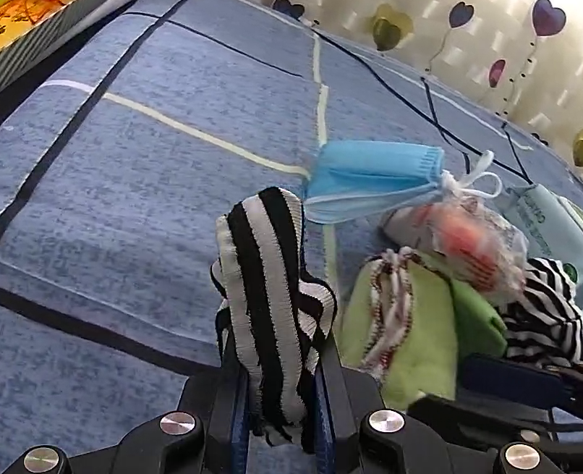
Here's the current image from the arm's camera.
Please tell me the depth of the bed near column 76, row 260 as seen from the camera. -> Estimated at 6.7 inches.
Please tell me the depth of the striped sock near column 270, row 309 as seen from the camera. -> Estimated at 3.8 inches.
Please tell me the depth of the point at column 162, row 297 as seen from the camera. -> Estimated at 7.2 inches.
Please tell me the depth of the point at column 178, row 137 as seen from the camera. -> Estimated at 10.3 inches.
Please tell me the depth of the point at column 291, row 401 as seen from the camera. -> Estimated at 3.8 inches.
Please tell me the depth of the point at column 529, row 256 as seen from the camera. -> Estimated at 14.5 inches.
